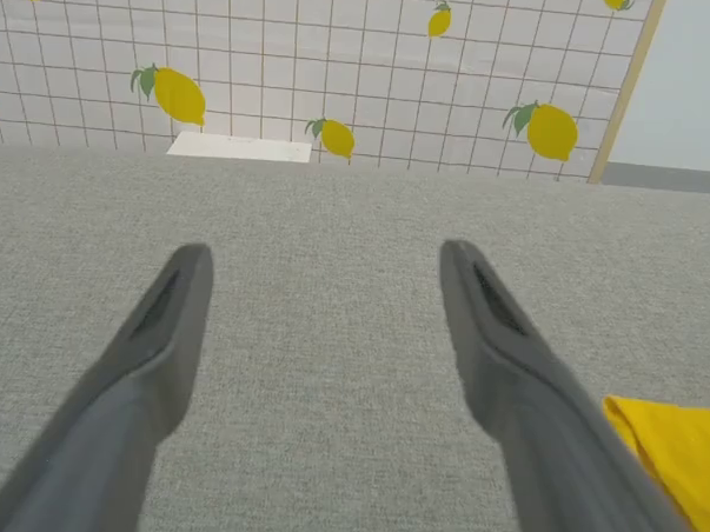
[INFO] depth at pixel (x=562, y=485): 7 cm
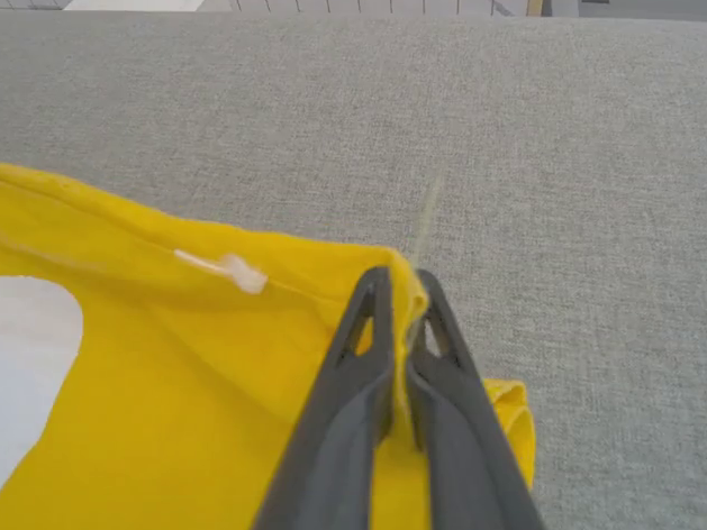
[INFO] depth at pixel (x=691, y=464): 15 cm
